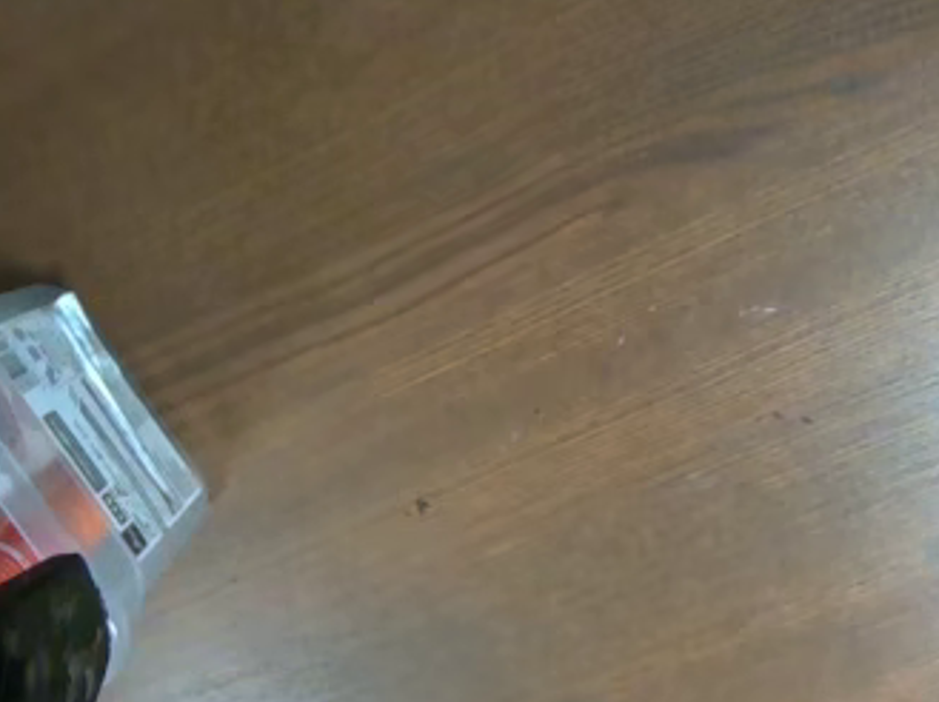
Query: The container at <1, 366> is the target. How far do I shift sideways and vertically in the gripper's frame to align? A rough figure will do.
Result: The in-plane displacement from the gripper axis to the container at <1, 366> amounts to 7 inches to the left and 3 inches down.
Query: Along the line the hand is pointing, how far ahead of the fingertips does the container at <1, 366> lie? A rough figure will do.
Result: Along the gripper's pointing direction, the container at <1, 366> lies ahead of the fingertips by 7 inches.
